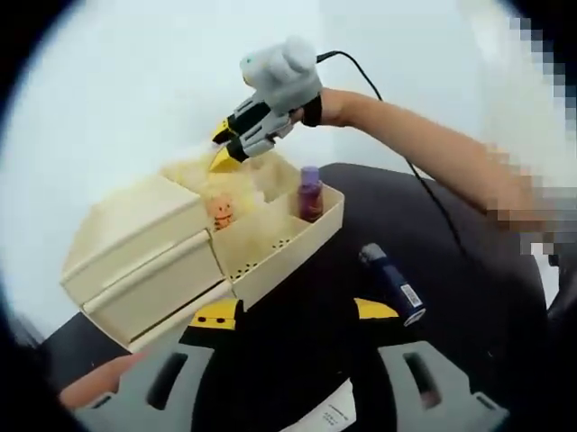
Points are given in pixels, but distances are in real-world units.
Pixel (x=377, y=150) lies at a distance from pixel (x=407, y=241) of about 42 centimeters.
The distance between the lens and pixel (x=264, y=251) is 28 centimeters.
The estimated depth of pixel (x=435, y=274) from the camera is 20 centimeters.
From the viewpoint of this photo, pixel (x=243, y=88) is 33 centimeters away.
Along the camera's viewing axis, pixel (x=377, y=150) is 58 centimeters out.
